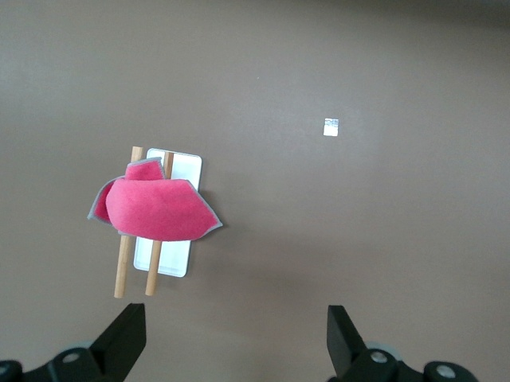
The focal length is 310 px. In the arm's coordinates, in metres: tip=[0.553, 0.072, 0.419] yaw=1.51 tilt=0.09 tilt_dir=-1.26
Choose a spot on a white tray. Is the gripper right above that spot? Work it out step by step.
White tray: pixel (186, 167)
Going straight down, the gripper lands at: (270, 200)
Offset right in the image: about -0.156 m
Offset up in the image: about 0.065 m
Image right, in the arm's axes = (cos(yaw), sin(yaw)) = (cos(1.51), sin(1.51)) = (0.061, 0.998)
Image up, in the arm's axes = (-sin(yaw), cos(yaw)) = (-0.998, 0.061)
Move = offset right * image right + offset up * image up = -0.156 * (0.061, 0.998) + 0.065 * (-0.998, 0.061) = (-0.074, -0.152) m
Goal = tip + move = (0.553, 0.072) + (-0.074, -0.152) = (0.479, -0.080) m
Distance to move = sqrt((-0.074)^2 + (-0.152)^2) = 0.169 m
Lined up (within 0.02 m)? 0.169 >= 0.02, so no
